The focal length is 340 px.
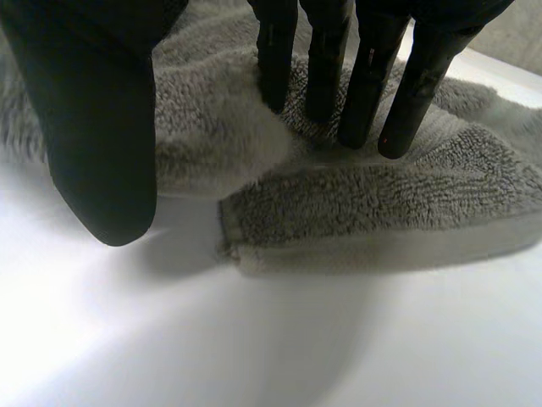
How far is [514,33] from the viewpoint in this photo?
22.92 inches

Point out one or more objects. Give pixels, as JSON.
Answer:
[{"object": "towel", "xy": [381, 204]}]

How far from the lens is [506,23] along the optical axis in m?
0.586

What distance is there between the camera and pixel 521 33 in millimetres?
575

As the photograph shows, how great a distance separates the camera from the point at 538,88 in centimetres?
49.6
